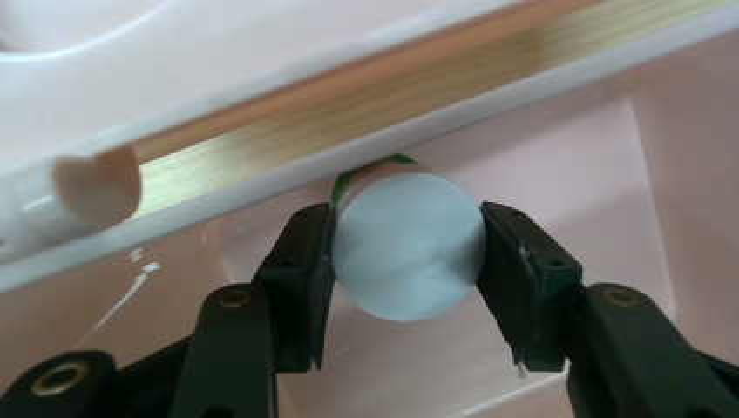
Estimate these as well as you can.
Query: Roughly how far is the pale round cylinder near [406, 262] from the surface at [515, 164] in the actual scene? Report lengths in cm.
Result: about 10.6cm
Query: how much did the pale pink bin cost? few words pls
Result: Can't tell from the photo.
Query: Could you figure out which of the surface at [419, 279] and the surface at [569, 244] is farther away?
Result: the surface at [569, 244]
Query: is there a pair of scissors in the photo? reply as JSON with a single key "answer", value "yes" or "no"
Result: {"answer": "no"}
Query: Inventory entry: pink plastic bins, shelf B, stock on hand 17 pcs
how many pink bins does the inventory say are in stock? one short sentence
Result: The inventory lists 17 pcs in stock.
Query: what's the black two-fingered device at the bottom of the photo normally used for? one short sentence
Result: It's used to grip and pick up objects.
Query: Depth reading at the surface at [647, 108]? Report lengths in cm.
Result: about 17.1cm
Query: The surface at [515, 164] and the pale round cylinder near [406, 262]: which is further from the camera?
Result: the surface at [515, 164]
